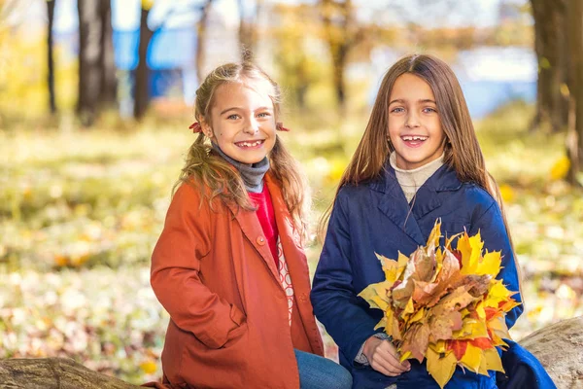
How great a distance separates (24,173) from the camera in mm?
10734

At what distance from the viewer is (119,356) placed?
506cm

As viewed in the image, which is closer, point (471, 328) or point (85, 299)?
point (471, 328)

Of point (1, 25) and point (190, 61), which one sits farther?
point (190, 61)

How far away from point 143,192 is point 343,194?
7057 mm

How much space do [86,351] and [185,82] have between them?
40205 mm

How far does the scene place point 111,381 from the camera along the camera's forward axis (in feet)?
9.68

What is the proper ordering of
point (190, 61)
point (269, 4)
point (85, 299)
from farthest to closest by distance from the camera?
point (190, 61)
point (269, 4)
point (85, 299)

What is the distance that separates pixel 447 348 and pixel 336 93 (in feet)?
79.0

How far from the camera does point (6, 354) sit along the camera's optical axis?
492 centimetres

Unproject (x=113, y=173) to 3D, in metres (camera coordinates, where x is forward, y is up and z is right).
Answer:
(10.89, 0.30, -2.54)

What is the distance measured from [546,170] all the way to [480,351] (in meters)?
7.54

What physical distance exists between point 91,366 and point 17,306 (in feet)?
4.19

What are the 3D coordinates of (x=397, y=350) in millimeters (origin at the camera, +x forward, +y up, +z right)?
(2564, -523, 357)

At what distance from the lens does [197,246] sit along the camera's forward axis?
2988 millimetres

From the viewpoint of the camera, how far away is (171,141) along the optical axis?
1318cm

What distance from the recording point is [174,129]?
14516 mm

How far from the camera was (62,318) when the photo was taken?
562cm

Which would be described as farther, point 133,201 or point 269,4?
point 269,4

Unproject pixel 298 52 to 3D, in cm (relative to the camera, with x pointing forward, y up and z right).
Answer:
(2970, 553, 28)

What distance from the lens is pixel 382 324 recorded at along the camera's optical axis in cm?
259

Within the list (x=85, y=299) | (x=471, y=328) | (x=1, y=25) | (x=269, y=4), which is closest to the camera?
(x=471, y=328)

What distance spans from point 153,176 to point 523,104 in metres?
11.1
